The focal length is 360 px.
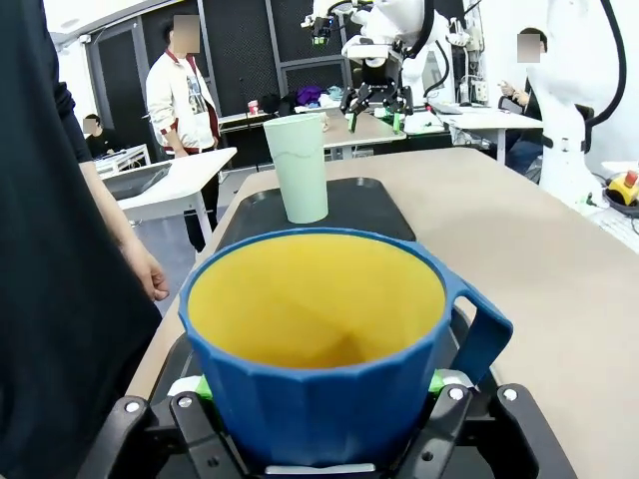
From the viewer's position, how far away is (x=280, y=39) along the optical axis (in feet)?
13.281

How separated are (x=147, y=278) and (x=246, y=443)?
1.796ft

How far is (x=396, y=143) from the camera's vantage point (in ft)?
5.959

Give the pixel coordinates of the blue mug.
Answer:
[319,344]

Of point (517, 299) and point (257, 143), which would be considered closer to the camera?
point (517, 299)

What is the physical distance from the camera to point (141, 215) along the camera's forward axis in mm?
931

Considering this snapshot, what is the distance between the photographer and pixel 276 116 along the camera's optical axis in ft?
12.549

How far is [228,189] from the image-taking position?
13.536 feet

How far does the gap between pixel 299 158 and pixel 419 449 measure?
463mm

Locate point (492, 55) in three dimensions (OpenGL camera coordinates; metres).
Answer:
(2.167, 2.365, -3.705)

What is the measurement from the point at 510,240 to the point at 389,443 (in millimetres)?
410

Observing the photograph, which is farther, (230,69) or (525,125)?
(230,69)

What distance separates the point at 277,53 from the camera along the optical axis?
13.502 feet

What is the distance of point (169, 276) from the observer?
88.41 inches

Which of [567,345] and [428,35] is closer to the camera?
[567,345]

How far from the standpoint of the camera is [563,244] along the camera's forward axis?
1.279ft

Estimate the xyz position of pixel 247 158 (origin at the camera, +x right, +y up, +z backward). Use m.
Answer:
(-0.876, 1.066, -4.286)

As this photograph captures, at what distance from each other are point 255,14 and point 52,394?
4.776 m
